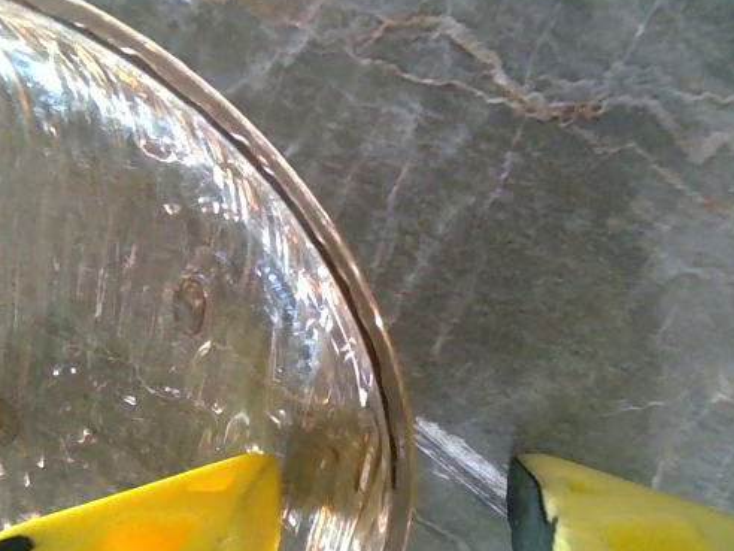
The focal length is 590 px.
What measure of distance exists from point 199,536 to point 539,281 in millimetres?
54

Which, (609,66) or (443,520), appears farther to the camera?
(443,520)

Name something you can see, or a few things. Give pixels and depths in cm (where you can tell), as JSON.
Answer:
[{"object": "countertop", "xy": [633, 178], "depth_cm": 7.4}, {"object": "clear plate", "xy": [96, 282]}]

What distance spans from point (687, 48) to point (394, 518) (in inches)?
3.19

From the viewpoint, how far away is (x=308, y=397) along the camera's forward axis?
3.61 inches

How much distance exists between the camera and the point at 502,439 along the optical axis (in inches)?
3.54

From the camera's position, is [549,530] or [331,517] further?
[331,517]

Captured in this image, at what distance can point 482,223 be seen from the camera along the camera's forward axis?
0.079 meters

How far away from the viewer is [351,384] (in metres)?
0.090

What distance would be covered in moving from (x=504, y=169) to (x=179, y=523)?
6.0 centimetres

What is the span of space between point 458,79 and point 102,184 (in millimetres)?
53

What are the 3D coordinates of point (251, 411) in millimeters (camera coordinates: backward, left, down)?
(-94, 18, 22)

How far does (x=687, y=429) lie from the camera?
0.084 metres

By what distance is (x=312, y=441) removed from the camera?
0.094m

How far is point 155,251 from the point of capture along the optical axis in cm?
8.8

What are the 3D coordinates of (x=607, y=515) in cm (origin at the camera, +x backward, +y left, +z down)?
(-7.0, -2.9, 2.9)

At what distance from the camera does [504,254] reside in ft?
0.263
